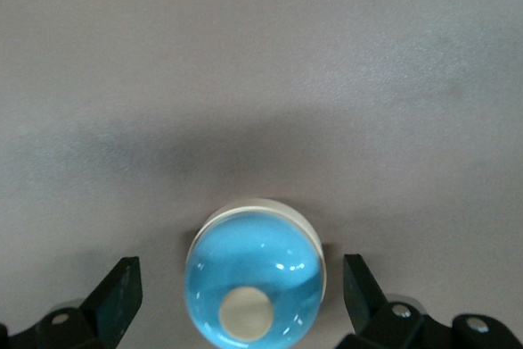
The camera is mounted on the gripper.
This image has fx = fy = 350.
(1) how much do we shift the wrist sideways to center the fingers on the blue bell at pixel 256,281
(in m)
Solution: The arm's lateral step to align the jaws with the blue bell at pixel 256,281 is 0.007 metres right.
